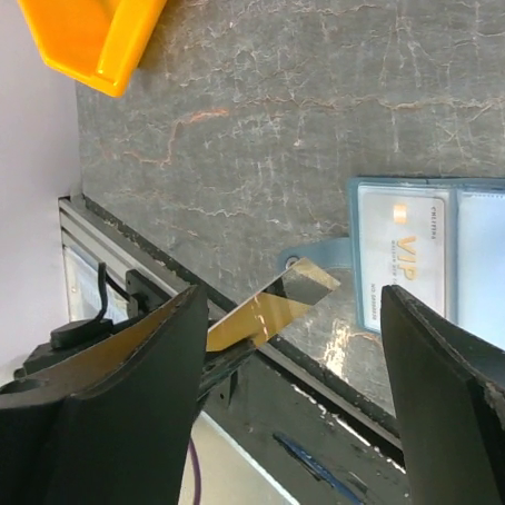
1. If the whitish credit card near [403, 244] were knocked straight sideways toward the farther of the photo's left and right edges, which edge would it head for, right or left?
left
2. Would it be wrong to say the whitish credit card near [403, 244] is in the right half of the picture?
no
3. After a top-bottom mirror of this image, would the part of the stitched slate-blue holder near [334, 254] sit in the right or left half?
right
